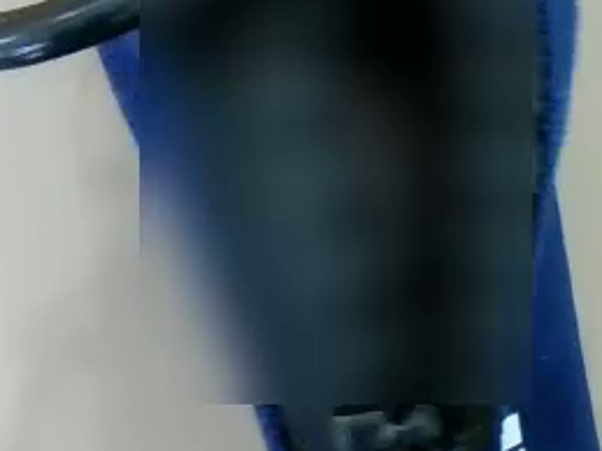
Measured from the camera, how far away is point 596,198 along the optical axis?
177 mm

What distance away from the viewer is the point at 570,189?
176 mm

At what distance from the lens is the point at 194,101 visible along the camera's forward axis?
7.0cm

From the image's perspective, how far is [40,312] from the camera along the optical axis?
0.592ft

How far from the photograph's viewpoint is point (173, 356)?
7.21 inches

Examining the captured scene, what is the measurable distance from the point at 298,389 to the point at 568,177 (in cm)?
11.9

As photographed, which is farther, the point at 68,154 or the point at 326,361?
the point at 68,154

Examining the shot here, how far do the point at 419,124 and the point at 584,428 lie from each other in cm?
12.0

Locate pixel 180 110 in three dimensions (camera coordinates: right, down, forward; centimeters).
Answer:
(-1.0, -1.0, 7.1)

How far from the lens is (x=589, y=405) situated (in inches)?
6.59

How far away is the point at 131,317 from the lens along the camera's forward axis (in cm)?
18.1

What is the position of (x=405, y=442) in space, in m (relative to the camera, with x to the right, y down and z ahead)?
(0.010, 0.020, 0.076)

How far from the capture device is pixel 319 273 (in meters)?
0.072

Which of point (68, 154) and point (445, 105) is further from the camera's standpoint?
point (68, 154)

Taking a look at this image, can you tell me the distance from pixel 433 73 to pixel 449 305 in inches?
0.80

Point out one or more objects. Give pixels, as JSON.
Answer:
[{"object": "blue pouch", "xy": [556, 129]}]
